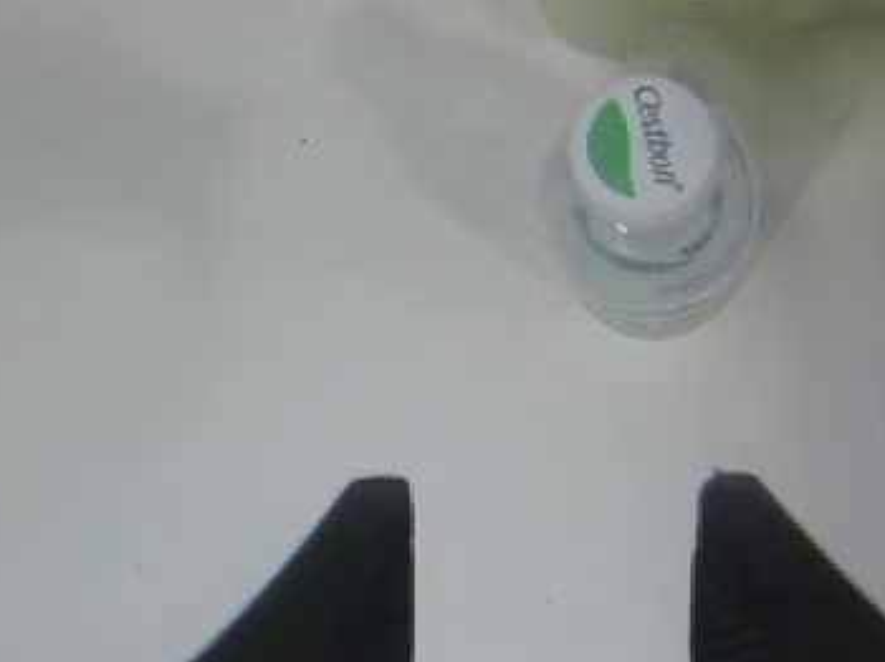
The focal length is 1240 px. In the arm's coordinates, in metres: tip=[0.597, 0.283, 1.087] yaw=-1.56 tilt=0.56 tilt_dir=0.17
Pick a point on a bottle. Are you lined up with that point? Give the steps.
Bottle: at (653, 198)
Where the gripper would land: (625, 493)
Error right in the picture ≈ 0.011 m
Error up in the picture ≈ 0.065 m
Picture right, in the arm's axes = (cos(yaw), sin(yaw)) = (cos(-1.56), sin(-1.56)) = (0.011, -1.000)
Picture up, in the arm's axes = (-sin(yaw), cos(yaw)) = (1.000, 0.011)
Move = error right × picture right + error up × picture up = 0.011 × (0.011, -1.000) + 0.065 × (1.000, 0.011) = (0.065, -0.010) m
Goal = tip + move = (0.597, 0.283) + (0.065, -0.010) = (0.662, 0.273) m
Distance to move = √(0.065² + (-0.010)²) = 0.066 m
Lined up (within 0.02 m)? 0.066 ≥ 0.02, so no
